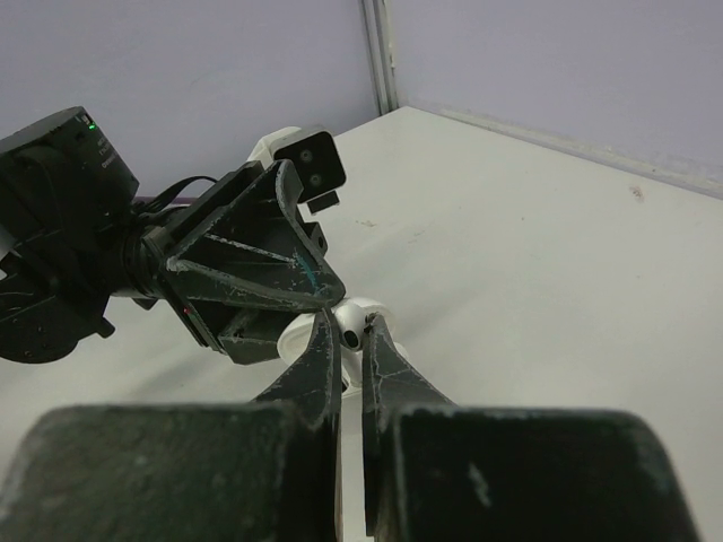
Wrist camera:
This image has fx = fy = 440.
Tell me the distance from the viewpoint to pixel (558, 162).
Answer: Its depth is about 54.8 cm.
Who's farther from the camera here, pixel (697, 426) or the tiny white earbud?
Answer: It's pixel (697, 426).
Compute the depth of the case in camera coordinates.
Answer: 17.0 cm or so.
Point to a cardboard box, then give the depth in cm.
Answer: I don't see a cardboard box.
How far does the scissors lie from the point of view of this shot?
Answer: The camera can't see the scissors from here.
